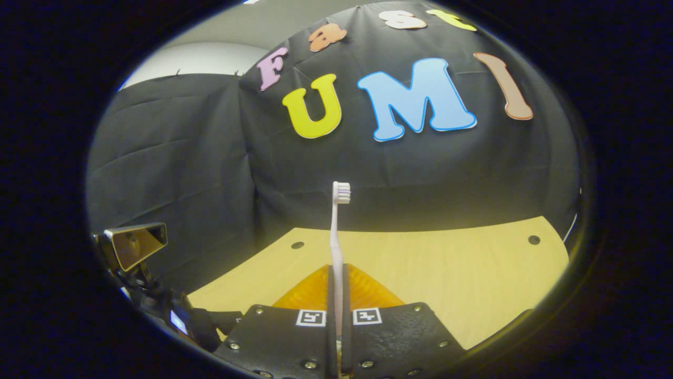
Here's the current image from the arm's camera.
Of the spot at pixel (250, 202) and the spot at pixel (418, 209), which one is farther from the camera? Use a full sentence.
Of the spot at pixel (418, 209) and the spot at pixel (250, 202), the one with the larger depth is the spot at pixel (250, 202).
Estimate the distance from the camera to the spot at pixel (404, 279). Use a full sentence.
The range from the camera to the spot at pixel (404, 279) is 33.7 centimeters.
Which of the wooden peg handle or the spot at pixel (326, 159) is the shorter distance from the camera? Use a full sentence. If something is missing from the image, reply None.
None
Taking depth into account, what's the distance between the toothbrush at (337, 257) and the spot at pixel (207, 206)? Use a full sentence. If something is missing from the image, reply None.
Between the toothbrush at (337, 257) and the spot at pixel (207, 206), the distance is 88.8 centimeters.
